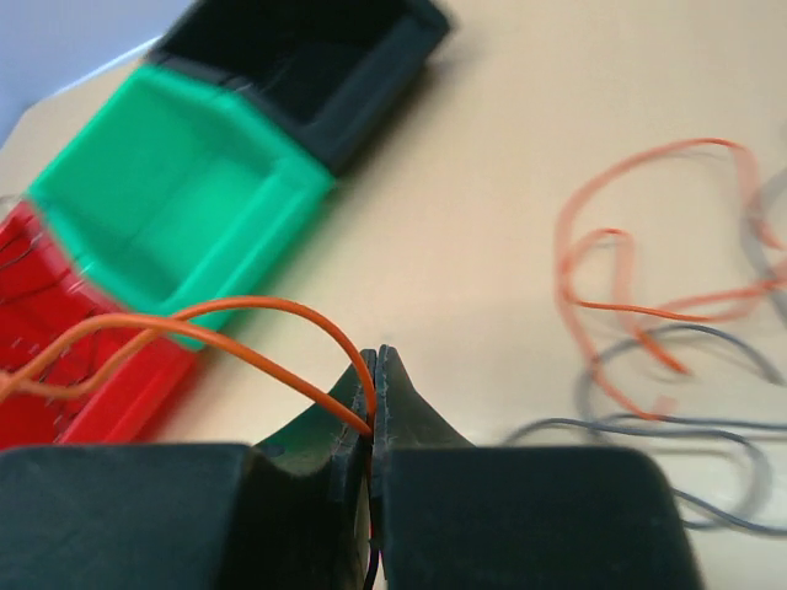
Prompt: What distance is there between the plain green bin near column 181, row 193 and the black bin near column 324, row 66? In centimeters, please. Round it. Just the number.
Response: 15

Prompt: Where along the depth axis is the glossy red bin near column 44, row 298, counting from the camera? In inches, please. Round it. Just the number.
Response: 13

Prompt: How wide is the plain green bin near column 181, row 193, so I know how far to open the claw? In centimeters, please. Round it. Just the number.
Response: 12

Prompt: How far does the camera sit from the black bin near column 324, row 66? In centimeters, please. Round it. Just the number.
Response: 37

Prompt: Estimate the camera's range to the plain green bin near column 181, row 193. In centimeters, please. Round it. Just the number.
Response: 38

